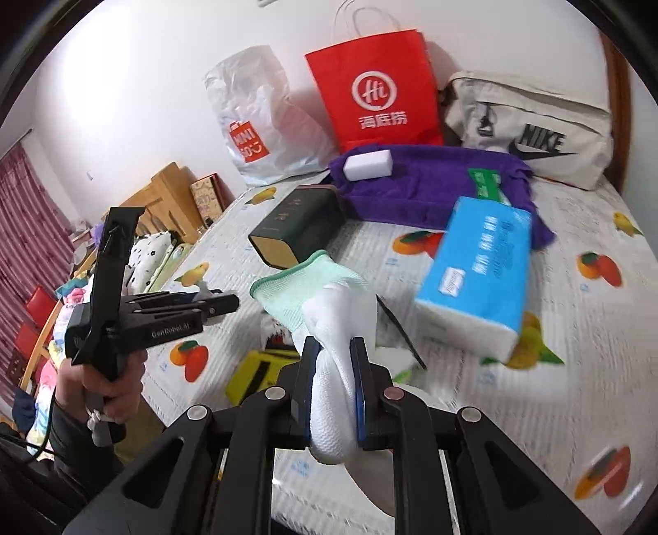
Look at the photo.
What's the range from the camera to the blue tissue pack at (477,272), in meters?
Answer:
It's about 0.180 meters away.
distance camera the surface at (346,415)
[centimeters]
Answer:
Approximately 8.0 centimeters.
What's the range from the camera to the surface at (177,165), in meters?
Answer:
It's roughly 0.808 meters from the lens.
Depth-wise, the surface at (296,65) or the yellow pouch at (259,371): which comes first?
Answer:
The yellow pouch at (259,371), I think.
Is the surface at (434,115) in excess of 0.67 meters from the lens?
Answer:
no
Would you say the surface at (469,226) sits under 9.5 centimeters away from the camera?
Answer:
no
